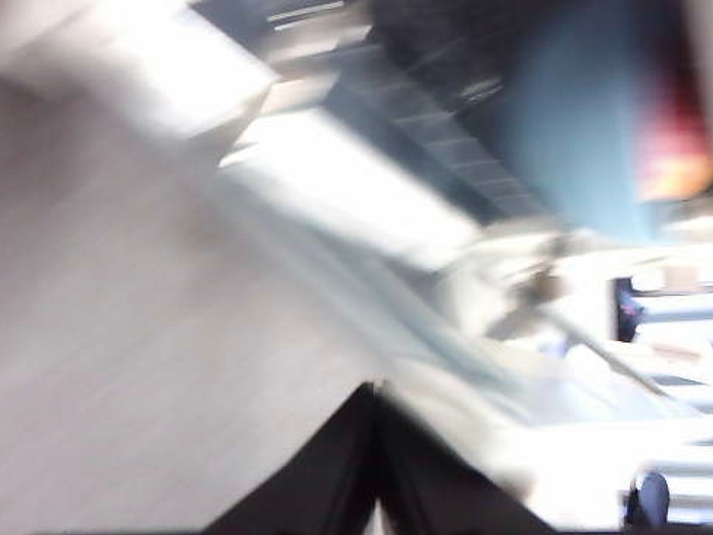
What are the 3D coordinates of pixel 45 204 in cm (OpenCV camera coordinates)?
(-9.5, -1.9, 20.8)

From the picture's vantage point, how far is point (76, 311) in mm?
215

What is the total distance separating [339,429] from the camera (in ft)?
0.353

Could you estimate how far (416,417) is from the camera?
0.112m

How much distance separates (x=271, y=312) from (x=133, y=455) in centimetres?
8.8

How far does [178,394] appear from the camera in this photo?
0.248 meters

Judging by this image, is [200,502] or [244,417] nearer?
[200,502]

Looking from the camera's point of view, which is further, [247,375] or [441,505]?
[247,375]

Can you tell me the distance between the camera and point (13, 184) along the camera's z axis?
200 millimetres

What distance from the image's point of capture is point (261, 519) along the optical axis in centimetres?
8.2

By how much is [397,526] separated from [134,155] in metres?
0.179

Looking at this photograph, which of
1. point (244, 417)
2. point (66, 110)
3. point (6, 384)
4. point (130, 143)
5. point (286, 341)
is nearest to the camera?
point (6, 384)

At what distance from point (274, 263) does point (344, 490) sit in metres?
0.215

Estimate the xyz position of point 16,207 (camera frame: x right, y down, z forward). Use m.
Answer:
(-0.100, -0.018, 0.200)

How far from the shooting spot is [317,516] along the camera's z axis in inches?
3.22

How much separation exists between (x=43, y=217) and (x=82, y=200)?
0.015 metres

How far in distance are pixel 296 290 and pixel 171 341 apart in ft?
0.256

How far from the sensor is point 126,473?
227mm

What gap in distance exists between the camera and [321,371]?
12.79 inches

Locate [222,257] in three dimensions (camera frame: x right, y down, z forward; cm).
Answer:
(-5.4, -0.4, 27.0)

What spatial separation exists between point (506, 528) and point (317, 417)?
0.249m

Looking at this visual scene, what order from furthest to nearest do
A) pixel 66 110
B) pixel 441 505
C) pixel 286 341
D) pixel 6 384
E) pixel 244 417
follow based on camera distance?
pixel 286 341
pixel 244 417
pixel 66 110
pixel 6 384
pixel 441 505

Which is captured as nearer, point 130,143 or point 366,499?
point 366,499
